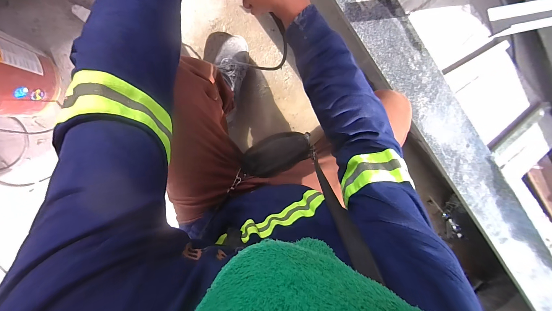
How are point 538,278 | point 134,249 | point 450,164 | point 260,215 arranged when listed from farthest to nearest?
point 538,278
point 450,164
point 260,215
point 134,249

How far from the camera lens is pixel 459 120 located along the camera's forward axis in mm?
648

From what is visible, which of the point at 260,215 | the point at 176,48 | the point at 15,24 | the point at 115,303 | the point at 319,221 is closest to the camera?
the point at 115,303

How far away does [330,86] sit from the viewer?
1.143 feet

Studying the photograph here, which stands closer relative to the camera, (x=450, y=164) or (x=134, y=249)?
(x=134, y=249)

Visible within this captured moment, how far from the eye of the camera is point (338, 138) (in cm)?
37.9

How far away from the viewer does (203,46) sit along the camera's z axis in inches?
33.65

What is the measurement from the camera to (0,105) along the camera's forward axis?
68.3 cm

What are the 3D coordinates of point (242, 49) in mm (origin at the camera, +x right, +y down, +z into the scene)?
(-112, -354, 778)

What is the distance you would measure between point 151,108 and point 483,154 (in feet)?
2.753

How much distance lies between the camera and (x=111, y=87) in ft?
0.734

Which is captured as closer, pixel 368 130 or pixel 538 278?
pixel 368 130

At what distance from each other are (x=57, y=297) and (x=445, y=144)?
0.808 m

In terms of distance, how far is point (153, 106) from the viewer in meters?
0.260

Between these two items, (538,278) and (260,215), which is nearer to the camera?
(260,215)

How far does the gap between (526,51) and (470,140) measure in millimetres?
358

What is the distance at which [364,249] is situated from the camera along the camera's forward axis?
10.30 inches

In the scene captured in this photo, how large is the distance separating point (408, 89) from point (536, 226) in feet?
2.100

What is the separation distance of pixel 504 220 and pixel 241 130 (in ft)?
2.942

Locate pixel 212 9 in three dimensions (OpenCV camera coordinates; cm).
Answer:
(-23.0, -52.7, 83.6)

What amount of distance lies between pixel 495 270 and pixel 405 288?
92.3 cm

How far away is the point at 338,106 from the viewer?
353mm

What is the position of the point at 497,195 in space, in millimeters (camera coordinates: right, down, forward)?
(658, 119, 689)
